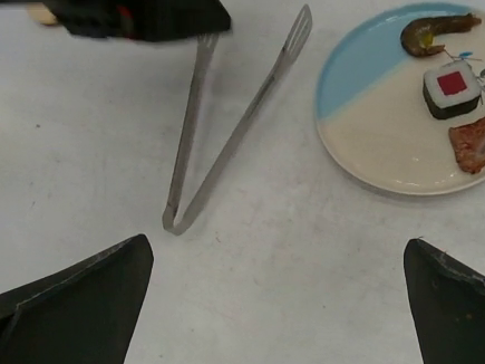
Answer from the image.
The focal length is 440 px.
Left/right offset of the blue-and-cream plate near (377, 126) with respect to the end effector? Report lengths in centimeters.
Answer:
right: 8.4 cm
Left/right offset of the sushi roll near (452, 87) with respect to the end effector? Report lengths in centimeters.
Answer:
right: 14.3 cm
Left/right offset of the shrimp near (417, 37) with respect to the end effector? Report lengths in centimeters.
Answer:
right: 12.6 cm
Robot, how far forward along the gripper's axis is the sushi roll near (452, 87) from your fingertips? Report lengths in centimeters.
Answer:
about 23.8 cm
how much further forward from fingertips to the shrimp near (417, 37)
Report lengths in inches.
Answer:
about 12.4 in
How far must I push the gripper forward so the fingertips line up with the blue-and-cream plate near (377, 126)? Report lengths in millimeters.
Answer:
about 237 mm
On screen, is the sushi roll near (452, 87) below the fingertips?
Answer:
no
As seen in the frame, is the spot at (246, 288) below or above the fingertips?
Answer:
below
